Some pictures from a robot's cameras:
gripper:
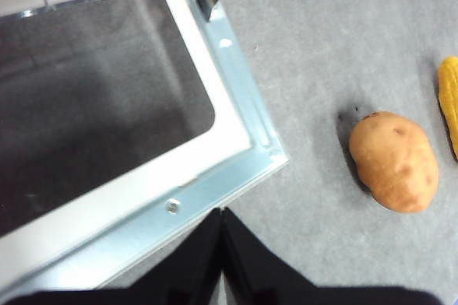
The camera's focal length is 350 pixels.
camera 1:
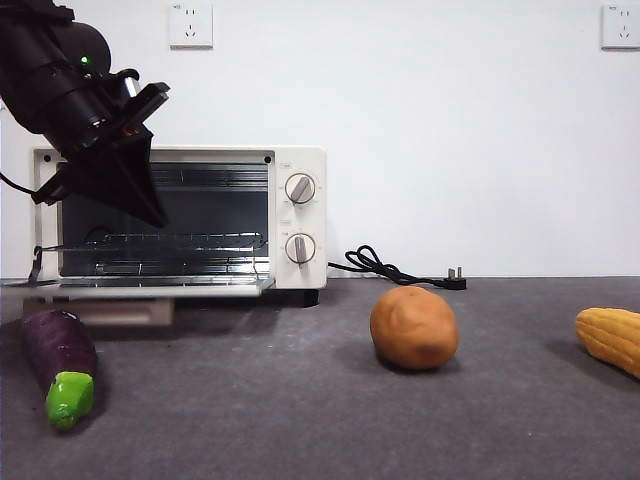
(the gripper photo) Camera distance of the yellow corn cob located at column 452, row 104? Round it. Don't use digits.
Sixteen inches.
